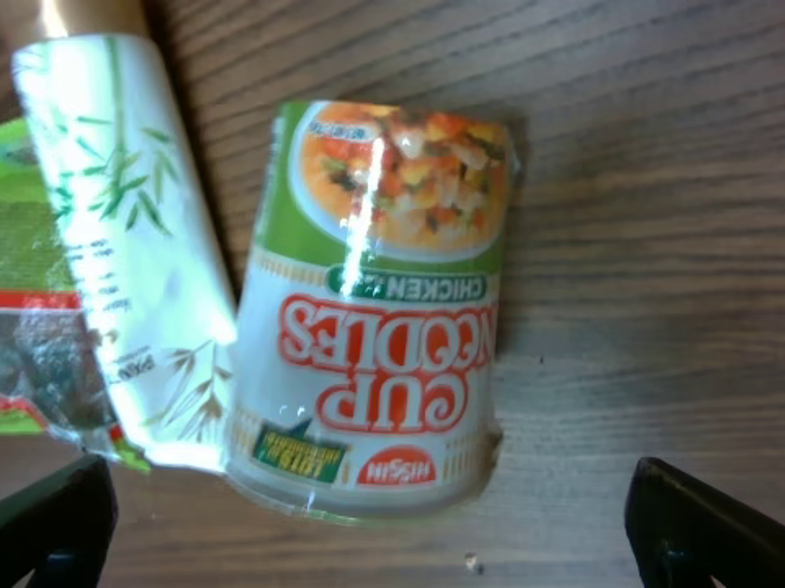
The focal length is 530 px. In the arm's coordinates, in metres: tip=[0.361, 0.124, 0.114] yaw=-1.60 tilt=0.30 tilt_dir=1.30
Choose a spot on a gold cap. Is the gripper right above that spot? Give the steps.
Gold cap: pixel (51, 25)
Spot straight below the gripper: (423, 363)
Offset right in the image ~ -0.136 m
Offset up in the image ~ 0.088 m
Image right, in the arm's axes = (cos(yaw), sin(yaw)) = (cos(-1.60), sin(-1.60)) = (-0.029, -1.000)
Image up, in the arm's axes = (-sin(yaw), cos(yaw)) = (1.000, -0.029)
Move = offset right * image right + offset up * image up = -0.136 * (-0.029, -1.000) + 0.088 * (1.000, -0.029) = (0.092, 0.133) m
Goal = tip + move = (0.361, 0.124) + (0.092, 0.133) = (0.453, 0.257) m
Length of the move = sqrt(0.092**2 + 0.133**2) = 0.162 m
Lined up (within 0.02 m)? 0.162 >= 0.02, so no
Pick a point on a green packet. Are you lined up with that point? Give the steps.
Green packet: pixel (30, 383)
Spot straight below the gripper: (423, 363)
Offset right in the image ~ -0.203 m
Offset up in the image ~ -0.067 m
Image right, in the arm's axes = (cos(yaw), sin(yaw)) = (cos(-1.60), sin(-1.60)) = (-0.029, -1.000)
Image up, in the arm's axes = (-sin(yaw), cos(yaw)) = (1.000, -0.029)
Move = offset right * image right + offset up * image up = -0.203 * (-0.029, -1.000) + (-0.067) * (1.000, -0.029) = (-0.061, 0.205) m
Goal = tip + move = (0.361, 0.124) + (-0.061, 0.205) = (0.300, 0.329) m
Length of the move = sqrt((-0.061)**2 + 0.205**2) = 0.214 m
Lined up (within 0.02 m)? 0.214 >= 0.02, so no
